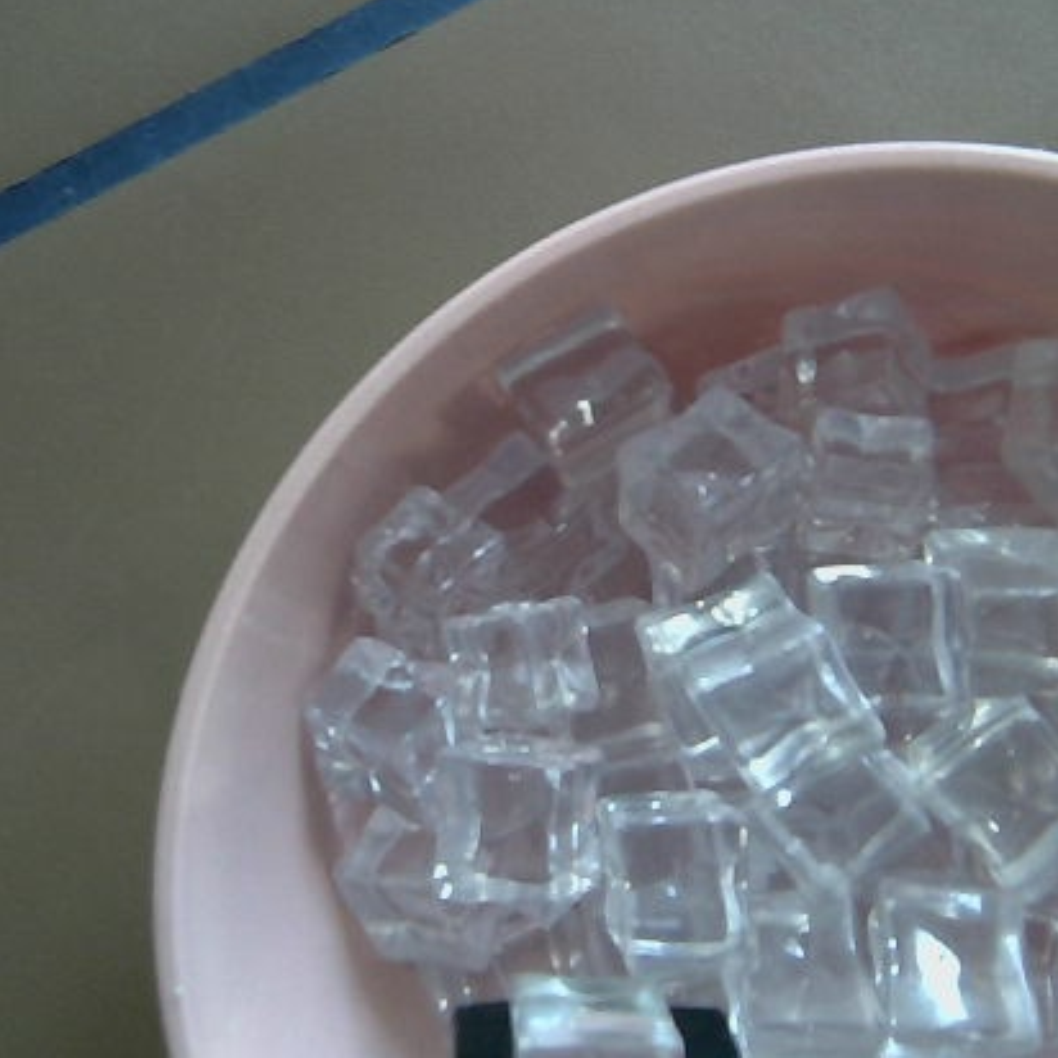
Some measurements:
Estimate the ice @ [712, 481]'s real width, not how big it looks in the image.
Answer: approx. 3.2 cm
Distance of the ice @ [712, 481] from the lens?
Answer: approx. 19.8 cm
